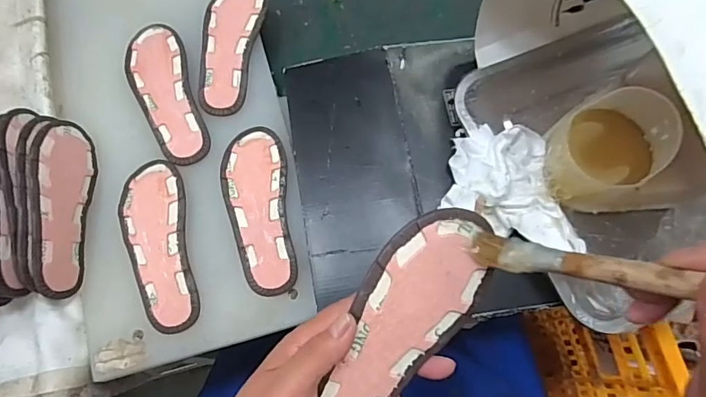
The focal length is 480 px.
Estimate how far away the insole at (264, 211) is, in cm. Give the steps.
Edges: (250, 128), (266, 296)
True span ≈ 17.2 cm
Apparent span = √((266 − 250)² + (296 − 128)²) = 169 px
Depth = focal length × true span ÷ apparent span = 480 × 17.2 ÷ 169 = 48.9 cm
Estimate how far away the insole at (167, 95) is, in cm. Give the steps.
Edges: (146, 27), (185, 165)
True span ≈ 15.8 cm
Apparent span = √((185 − 146)² + (165 − 27)²) = 143 px
Depth = focal length × true span ÷ apparent span = 480 × 15.8 ÷ 143 = 53.0 cm
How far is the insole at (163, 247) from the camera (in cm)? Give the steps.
Edges: (146, 164), (171, 334)
True span ≈ 17.3 cm
Apparent span = √((171 − 146)² + (334 − 164)²) = 172 px
Depth = focal length × true span ÷ apparent span = 480 × 17.3 ÷ 172 = 48.3 cm
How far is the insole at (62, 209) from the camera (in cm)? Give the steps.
Edges: (61, 120), (61, 299)
True span ≈ 17.4 cm
Apparent span = 299 − 120 = 179 px
Depth = focal length × true span ÷ apparent span = 480 × 17.4 ÷ 179 = 46.7 cm
